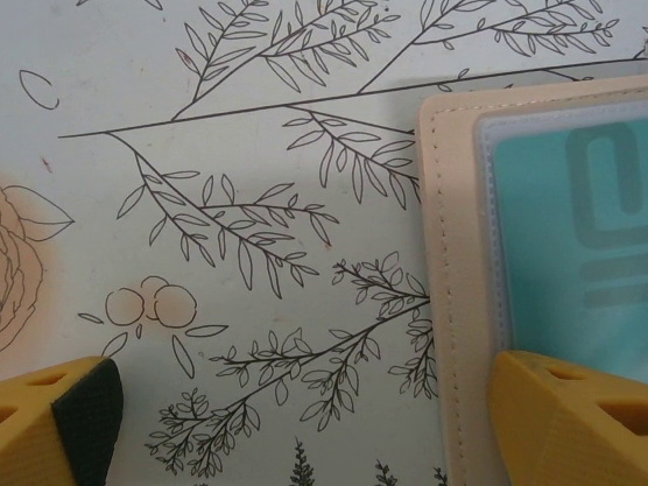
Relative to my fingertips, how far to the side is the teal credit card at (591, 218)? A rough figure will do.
Right 6 cm.
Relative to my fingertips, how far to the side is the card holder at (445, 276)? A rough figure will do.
Right 3 cm.
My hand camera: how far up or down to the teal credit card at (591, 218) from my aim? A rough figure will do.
Up 3 cm.
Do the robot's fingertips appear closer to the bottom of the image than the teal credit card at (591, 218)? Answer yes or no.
Yes.
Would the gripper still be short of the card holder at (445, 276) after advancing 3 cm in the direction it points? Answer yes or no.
No.
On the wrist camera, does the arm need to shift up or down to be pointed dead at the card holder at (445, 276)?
Up.
